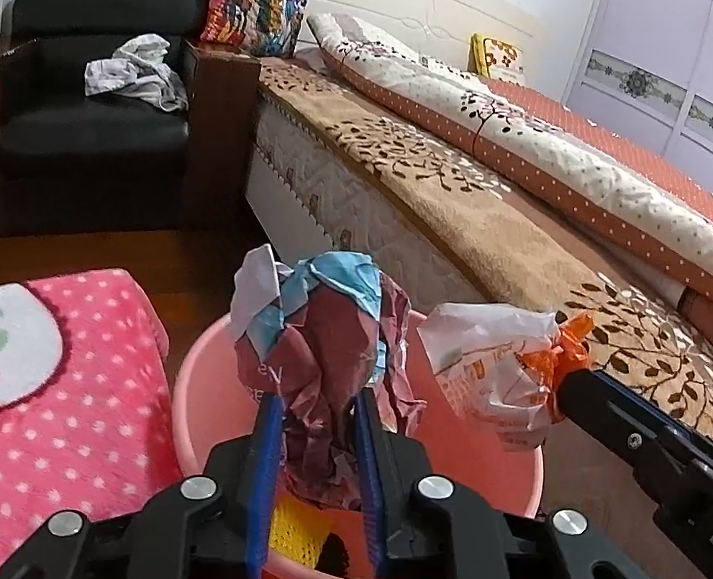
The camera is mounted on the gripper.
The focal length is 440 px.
Okay, how far behind the surface at 291,296 does the surface at 392,32 sit? Answer in inches. Number only.
Answer:
64.6
How far back from the lens is the surface at 691,383? Answer in inches. Number only.
Answer:
15.8
Need depth of the surface at 655,168 from the camera. Answer in inches. Number only.
Answer:
50.1
What is the distance between the surface at 9,158 and the surface at 691,383, measured point to point? Answer in inches. Number only.
Answer:
56.7
